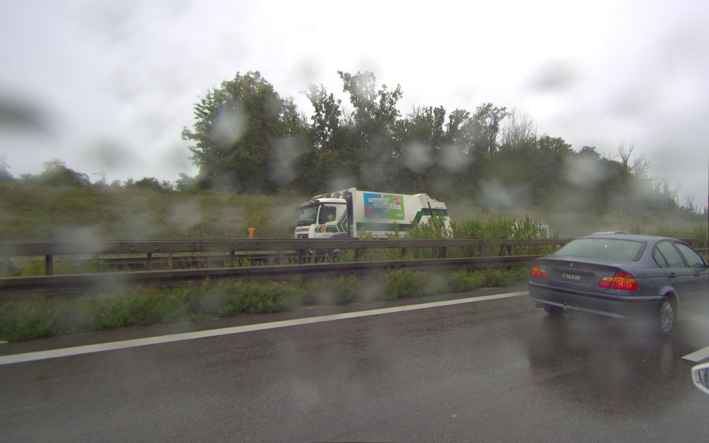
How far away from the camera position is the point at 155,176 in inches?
1442

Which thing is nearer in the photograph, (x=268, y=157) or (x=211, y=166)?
(x=211, y=166)

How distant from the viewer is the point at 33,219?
81.4 ft

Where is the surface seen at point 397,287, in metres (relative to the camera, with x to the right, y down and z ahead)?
(0.88, 1.31, 7.88)

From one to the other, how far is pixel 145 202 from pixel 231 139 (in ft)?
53.4

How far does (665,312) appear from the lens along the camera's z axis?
16.3ft

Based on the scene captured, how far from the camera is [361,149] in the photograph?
59885 mm

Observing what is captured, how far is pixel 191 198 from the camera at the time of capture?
33.7 m

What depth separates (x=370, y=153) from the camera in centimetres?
6192

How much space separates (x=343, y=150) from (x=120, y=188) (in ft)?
135

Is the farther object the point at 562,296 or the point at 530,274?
the point at 530,274

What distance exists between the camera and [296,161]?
5227 cm

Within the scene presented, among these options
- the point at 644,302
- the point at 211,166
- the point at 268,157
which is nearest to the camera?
the point at 644,302

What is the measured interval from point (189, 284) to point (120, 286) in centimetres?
97

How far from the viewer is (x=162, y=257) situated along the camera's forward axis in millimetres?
8294

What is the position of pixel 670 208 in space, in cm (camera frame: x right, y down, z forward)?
(2169, -109, 2518)

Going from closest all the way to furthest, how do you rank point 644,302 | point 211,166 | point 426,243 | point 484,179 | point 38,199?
1. point 644,302
2. point 426,243
3. point 38,199
4. point 211,166
5. point 484,179

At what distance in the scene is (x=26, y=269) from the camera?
18.7 ft

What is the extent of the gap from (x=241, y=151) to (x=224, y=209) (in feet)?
42.8

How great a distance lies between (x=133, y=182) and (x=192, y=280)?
34940 mm

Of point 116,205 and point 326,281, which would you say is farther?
point 116,205

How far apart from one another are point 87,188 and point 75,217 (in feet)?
20.2

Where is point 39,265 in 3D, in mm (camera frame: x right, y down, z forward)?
(-5576, 704, 6382)
